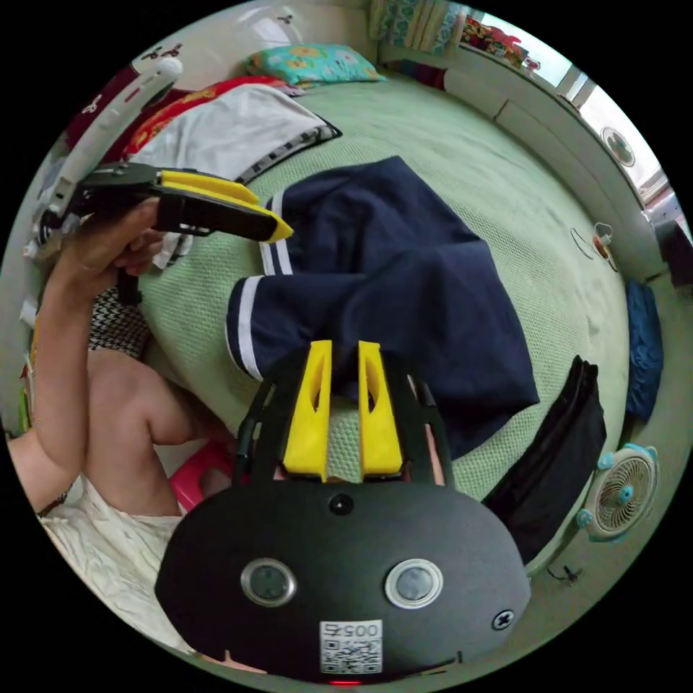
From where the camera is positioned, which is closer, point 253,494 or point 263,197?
point 253,494

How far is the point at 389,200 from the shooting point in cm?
20.5

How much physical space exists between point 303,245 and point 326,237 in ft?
0.088

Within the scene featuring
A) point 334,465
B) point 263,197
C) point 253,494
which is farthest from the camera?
point 263,197

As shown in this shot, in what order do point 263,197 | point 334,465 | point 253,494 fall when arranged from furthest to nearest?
point 263,197 > point 334,465 > point 253,494

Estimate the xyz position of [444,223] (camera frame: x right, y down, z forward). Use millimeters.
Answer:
(127, -171, 220)

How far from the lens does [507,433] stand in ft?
0.646

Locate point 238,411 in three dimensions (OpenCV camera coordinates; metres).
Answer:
(-0.122, 0.066, 0.196)

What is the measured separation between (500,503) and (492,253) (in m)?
0.338

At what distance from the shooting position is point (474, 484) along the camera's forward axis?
0.189 m

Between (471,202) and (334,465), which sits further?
(471,202)

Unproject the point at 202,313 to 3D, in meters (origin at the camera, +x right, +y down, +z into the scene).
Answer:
(-0.181, -0.047, 0.207)

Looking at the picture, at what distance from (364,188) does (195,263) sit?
24.5cm

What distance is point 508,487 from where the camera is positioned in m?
0.174

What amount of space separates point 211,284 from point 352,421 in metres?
0.234

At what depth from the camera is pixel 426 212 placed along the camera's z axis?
216 mm

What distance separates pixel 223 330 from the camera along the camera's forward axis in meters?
0.203

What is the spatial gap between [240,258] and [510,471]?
450mm

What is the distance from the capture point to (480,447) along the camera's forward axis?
7.68 inches

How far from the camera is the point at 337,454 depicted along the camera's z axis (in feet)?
0.611

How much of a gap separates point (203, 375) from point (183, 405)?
139 millimetres

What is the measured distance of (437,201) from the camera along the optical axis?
21.6 cm
